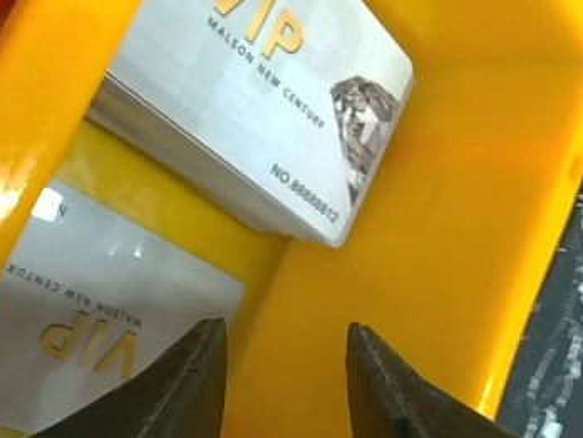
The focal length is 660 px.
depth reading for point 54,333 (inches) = 5.7
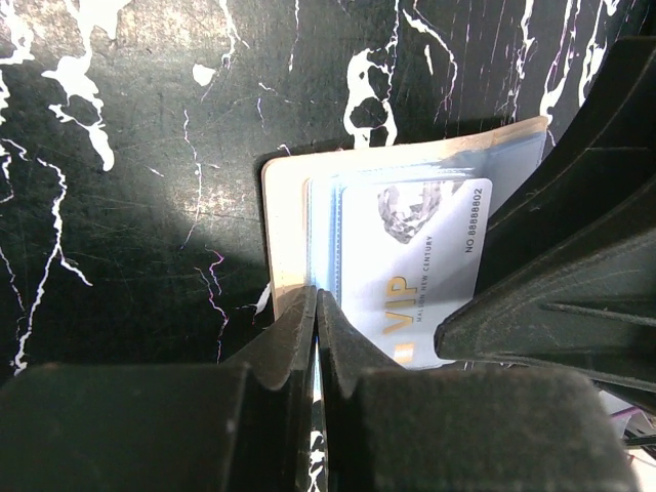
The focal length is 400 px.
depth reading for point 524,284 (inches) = 4.8
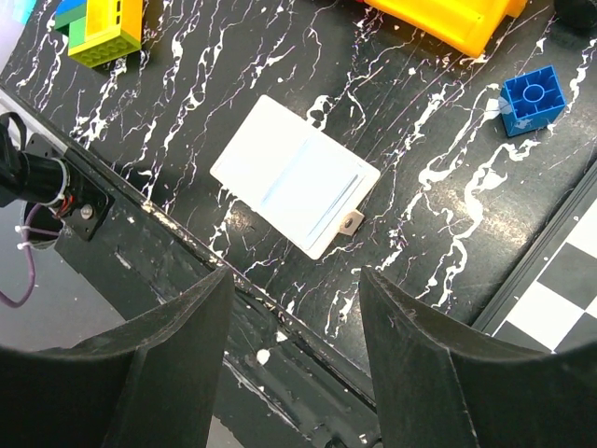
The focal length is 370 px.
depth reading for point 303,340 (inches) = 14.0
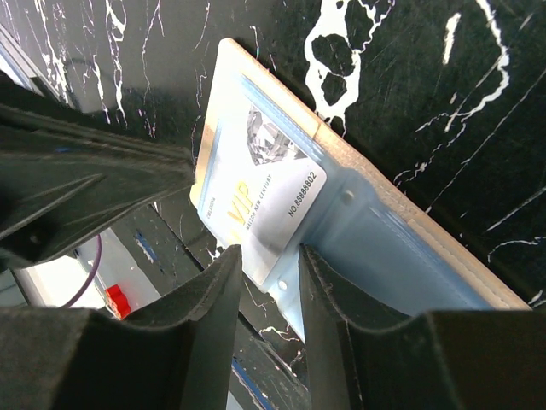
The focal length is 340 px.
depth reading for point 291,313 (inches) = 6.8
